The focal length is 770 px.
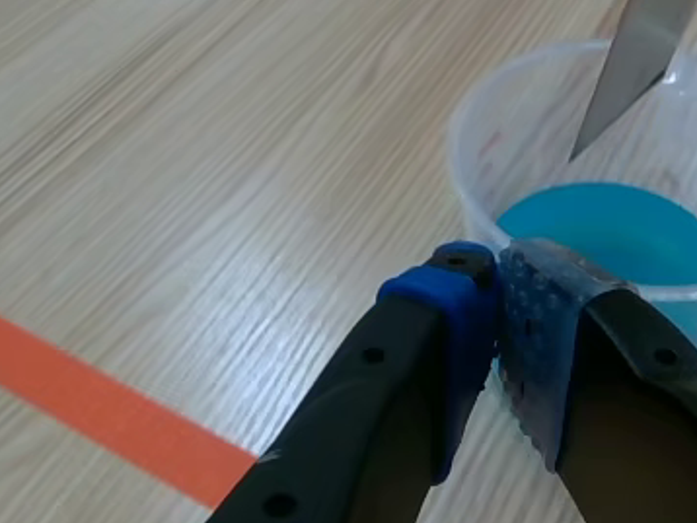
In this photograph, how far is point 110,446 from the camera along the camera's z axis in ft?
0.823

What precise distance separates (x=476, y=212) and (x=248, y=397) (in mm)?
115

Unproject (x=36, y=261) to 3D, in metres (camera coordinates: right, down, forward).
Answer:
(-0.118, 0.000, 0.305)

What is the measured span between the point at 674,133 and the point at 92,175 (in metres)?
0.232

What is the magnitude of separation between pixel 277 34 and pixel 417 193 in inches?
5.26

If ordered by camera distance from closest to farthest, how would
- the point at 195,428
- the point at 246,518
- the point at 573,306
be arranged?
the point at 246,518 → the point at 573,306 → the point at 195,428

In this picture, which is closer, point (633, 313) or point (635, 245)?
point (633, 313)

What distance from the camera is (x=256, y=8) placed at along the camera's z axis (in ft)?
1.314

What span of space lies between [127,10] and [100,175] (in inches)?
4.91

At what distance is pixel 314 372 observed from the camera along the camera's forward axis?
0.258m

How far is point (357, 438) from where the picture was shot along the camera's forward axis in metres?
0.064

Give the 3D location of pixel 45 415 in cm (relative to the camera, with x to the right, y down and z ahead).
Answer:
(-9.8, 5.0, 26.2)

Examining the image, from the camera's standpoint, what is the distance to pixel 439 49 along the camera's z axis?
1.190 feet

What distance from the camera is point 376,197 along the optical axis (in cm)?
30.5

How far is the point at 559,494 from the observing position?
8.68 inches

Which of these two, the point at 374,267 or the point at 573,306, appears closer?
the point at 573,306

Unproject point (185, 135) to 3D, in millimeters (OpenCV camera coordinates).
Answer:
(-70, -55, 342)

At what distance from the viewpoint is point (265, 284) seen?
0.934 ft

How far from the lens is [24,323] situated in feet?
0.940

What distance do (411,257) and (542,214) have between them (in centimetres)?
5.5

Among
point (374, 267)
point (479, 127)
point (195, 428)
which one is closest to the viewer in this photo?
point (479, 127)

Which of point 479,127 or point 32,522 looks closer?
point 479,127

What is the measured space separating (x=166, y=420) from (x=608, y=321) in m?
0.204
